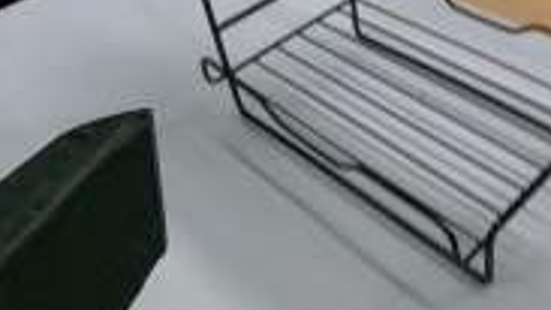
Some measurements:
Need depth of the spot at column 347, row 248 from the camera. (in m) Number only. 0.339
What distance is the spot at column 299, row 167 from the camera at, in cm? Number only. 38.7
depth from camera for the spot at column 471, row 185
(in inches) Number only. 13.8
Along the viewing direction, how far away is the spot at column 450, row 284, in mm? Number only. 312
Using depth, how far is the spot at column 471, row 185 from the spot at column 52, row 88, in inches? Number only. 11.8
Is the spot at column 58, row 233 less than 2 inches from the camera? No.
